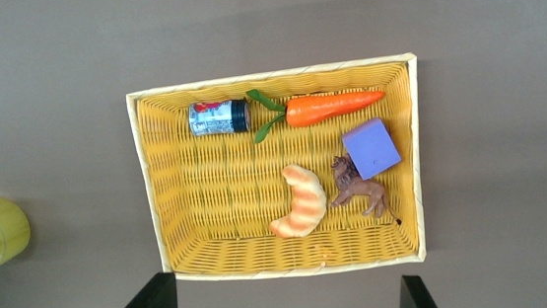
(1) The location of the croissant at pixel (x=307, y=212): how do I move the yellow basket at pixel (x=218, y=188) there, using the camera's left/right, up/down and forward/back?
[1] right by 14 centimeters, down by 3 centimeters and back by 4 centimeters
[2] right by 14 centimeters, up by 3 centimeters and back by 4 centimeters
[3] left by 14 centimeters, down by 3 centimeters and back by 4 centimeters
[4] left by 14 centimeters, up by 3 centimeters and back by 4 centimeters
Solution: [1]
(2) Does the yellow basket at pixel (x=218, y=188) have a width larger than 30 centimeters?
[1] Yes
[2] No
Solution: [1]
